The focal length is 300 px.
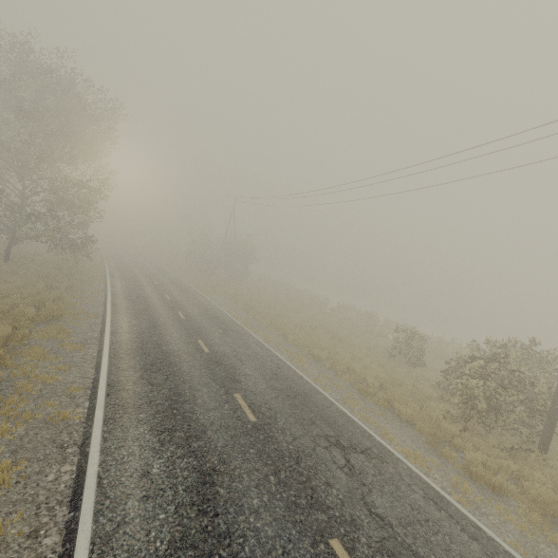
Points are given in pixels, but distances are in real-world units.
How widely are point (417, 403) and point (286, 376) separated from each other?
571 cm

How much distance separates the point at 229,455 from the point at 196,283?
28.9 meters

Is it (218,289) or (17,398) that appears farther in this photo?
(218,289)

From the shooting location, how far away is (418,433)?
1017 centimetres

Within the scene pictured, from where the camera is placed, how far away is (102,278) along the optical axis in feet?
80.6

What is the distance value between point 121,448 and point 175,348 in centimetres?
600

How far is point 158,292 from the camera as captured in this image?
22.5m

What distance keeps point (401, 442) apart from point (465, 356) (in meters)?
6.35

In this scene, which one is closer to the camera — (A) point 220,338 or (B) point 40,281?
(A) point 220,338

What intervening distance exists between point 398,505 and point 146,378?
7386 millimetres

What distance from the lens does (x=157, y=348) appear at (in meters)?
11.8

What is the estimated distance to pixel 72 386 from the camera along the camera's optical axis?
844 centimetres

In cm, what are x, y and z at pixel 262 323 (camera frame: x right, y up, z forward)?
(-114, -312, 2132)

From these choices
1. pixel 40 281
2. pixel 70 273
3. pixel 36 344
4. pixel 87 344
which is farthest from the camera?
pixel 70 273

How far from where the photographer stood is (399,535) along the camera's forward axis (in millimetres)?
5476

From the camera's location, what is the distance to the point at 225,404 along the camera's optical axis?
28.5 feet

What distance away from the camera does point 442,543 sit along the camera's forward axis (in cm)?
556

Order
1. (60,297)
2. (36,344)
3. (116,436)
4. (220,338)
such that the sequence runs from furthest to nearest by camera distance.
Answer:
(60,297) → (220,338) → (36,344) → (116,436)

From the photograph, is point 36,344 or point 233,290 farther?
point 233,290

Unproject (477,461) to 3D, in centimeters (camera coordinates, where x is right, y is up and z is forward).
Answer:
(558, -513, 844)

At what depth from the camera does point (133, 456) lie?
6.09m

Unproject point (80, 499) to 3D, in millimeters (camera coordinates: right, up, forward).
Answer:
(-3231, -3599, 5018)
